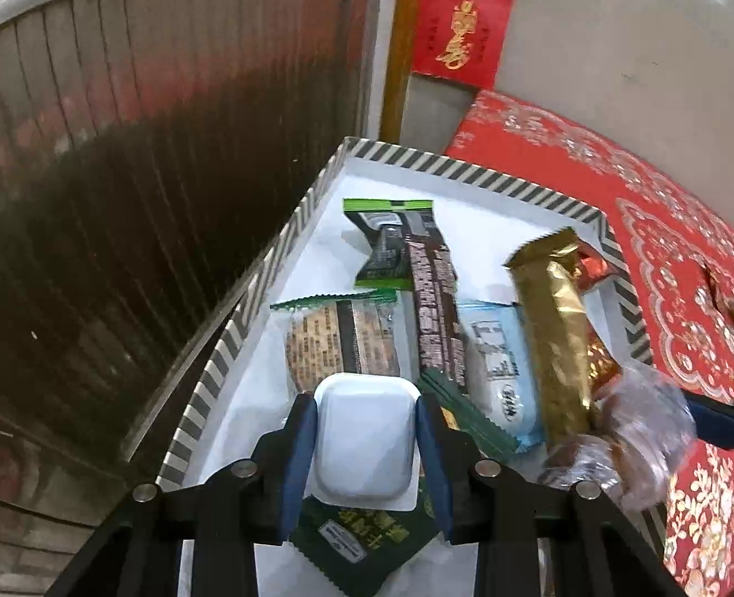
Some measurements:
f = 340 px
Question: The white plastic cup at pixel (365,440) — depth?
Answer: about 11.1 centimetres

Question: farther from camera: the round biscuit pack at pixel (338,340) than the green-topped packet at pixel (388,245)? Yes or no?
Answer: no

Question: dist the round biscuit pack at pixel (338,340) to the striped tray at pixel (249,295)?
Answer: about 4.5 centimetres

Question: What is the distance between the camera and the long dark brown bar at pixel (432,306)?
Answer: about 16.6 centimetres

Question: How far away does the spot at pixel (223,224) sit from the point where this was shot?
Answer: about 37.3 centimetres

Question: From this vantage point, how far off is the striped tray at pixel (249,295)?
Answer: about 14.8 centimetres

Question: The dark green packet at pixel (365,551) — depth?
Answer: about 10.6 centimetres

